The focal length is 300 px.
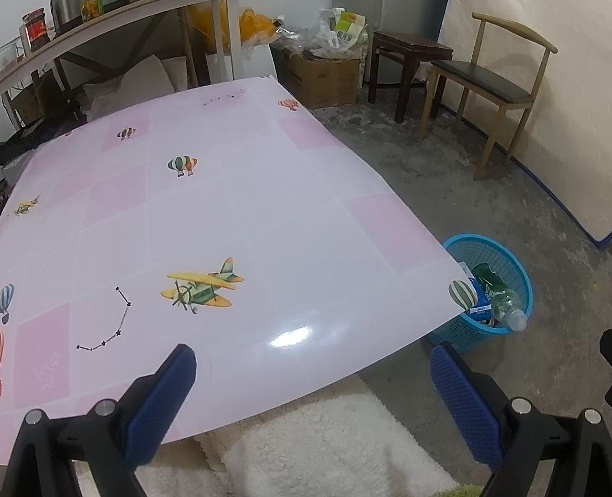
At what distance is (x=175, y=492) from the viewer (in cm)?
15.8

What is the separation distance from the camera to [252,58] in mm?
1399

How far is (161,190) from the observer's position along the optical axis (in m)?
0.310

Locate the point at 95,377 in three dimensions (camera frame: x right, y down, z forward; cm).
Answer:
(-16.8, 9.8, 17.2)

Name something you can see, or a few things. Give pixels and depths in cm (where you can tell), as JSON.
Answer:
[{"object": "pink table", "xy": [217, 201], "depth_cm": 29.2}, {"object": "shelf", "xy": [88, 24]}]

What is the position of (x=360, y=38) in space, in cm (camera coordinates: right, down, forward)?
(30.6, -124.9, 139.4)

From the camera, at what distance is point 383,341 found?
19.6cm

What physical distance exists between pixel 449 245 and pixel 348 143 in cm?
79.3

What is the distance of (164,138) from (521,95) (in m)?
1.278

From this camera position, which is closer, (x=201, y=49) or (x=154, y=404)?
(x=154, y=404)

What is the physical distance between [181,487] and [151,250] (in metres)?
0.215

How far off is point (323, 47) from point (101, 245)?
1505 mm

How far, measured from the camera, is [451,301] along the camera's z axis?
214 millimetres

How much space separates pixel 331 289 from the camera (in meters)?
0.224

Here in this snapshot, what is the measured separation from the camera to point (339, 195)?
11.58 inches

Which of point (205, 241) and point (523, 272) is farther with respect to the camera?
point (523, 272)

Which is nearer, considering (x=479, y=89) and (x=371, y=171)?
(x=371, y=171)

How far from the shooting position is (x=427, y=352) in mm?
651
